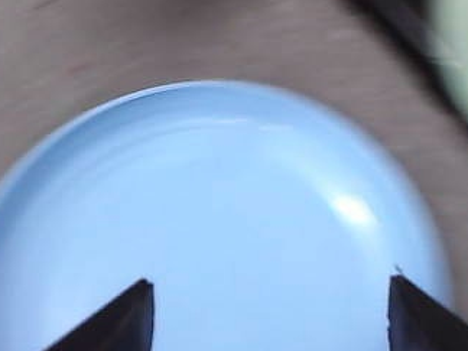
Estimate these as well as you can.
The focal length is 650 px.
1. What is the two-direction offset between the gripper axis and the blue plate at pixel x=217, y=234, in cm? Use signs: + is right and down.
-2.5, 7.4
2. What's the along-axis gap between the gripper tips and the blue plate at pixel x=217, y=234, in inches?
6.2
